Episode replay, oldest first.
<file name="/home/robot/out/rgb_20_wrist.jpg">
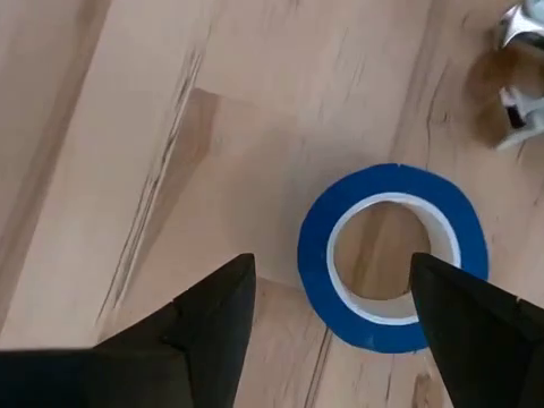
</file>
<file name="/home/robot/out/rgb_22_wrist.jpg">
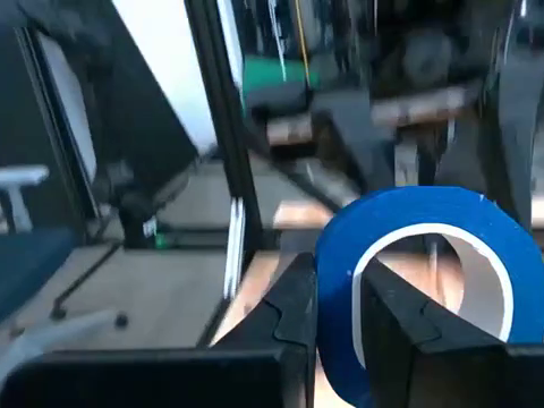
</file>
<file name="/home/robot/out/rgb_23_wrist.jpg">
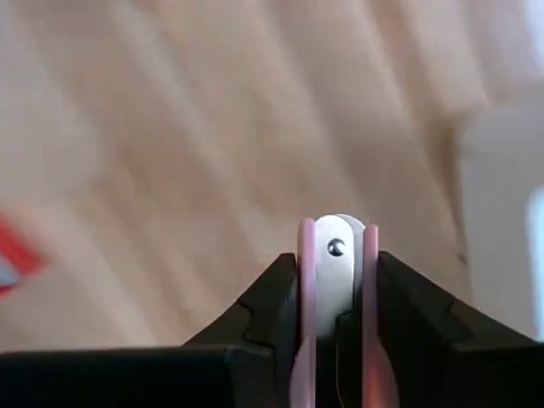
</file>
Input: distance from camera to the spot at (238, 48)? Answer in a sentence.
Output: The range from the camera to the spot at (238, 48) is 162 millimetres.
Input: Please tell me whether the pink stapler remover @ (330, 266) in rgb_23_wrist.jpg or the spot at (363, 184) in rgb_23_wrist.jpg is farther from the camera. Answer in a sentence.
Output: Ranking the pink stapler remover @ (330, 266) in rgb_23_wrist.jpg and the spot at (363, 184) in rgb_23_wrist.jpg by depth, the farther comes out as the spot at (363, 184) in rgb_23_wrist.jpg.
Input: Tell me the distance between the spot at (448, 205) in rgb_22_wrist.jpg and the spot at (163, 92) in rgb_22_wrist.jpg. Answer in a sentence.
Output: The distance of the spot at (448, 205) in rgb_22_wrist.jpg from the spot at (163, 92) in rgb_22_wrist.jpg is about 3350 millimetres.
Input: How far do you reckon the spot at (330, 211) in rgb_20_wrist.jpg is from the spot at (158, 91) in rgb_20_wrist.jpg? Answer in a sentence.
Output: The spot at (330, 211) in rgb_20_wrist.jpg and the spot at (158, 91) in rgb_20_wrist.jpg sit about 81 millimetres from each other.
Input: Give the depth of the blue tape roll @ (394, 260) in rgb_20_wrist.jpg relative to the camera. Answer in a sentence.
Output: Judging by eye, the blue tape roll @ (394, 260) in rgb_20_wrist.jpg is 132 millimetres from the camera.
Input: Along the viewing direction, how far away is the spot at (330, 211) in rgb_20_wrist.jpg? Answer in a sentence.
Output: The camera is separated from the spot at (330, 211) in rgb_20_wrist.jpg by 119 millimetres.
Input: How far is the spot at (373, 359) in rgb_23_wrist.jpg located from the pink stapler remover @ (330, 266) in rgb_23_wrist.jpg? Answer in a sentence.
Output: The 3D distance between the spot at (373, 359) in rgb_23_wrist.jpg and the pink stapler remover @ (330, 266) in rgb_23_wrist.jpg comes to 24 millimetres.
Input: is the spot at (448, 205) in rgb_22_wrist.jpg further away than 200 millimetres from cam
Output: no
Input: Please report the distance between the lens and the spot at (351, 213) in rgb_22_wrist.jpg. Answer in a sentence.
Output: Measured from the camera, the spot at (351, 213) in rgb_22_wrist.jpg is 93 millimetres away.
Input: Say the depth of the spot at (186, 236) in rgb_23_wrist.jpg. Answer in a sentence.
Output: Looking through the camera, the spot at (186, 236) in rgb_23_wrist.jpg is about 177 millimetres away.
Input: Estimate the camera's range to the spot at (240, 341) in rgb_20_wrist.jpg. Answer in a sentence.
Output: Along the camera's viewing axis, the spot at (240, 341) in rgb_20_wrist.jpg is 90 millimetres out.
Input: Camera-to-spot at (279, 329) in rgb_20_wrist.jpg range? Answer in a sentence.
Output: The spot at (279, 329) in rgb_20_wrist.jpg appears at a camera distance of 136 millimetres.
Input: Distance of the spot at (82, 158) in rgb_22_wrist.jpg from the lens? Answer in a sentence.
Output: The depth of the spot at (82, 158) in rgb_22_wrist.jpg is 2630 millimetres.
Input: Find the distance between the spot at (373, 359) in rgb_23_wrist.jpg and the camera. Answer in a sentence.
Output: The distance between the camera and the spot at (373, 359) in rgb_23_wrist.jpg comes out to 84 millimetres.
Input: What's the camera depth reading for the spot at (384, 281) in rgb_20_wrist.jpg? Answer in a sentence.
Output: The spot at (384, 281) in rgb_20_wrist.jpg lies at roughly 132 millimetres from the camera.
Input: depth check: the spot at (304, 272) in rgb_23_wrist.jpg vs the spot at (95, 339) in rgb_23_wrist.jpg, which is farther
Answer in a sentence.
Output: Given the spot at (304, 272) in rgb_23_wrist.jpg and the spot at (95, 339) in rgb_23_wrist.jpg, the farther one from the lens is the spot at (95, 339) in rgb_23_wrist.jpg.
